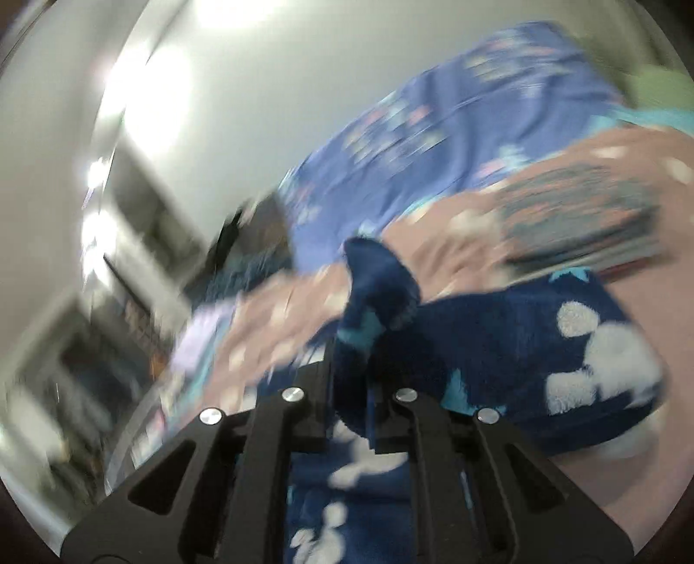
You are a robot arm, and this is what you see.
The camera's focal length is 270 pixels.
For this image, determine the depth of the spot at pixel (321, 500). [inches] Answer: 7.9 inches
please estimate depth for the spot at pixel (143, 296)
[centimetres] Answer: 283.2 centimetres
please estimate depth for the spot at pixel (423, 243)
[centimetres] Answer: 58.2 centimetres
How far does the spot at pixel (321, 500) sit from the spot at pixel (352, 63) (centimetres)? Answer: 134.3 centimetres
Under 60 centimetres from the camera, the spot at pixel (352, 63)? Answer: No
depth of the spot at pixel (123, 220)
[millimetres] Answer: 2489 millimetres
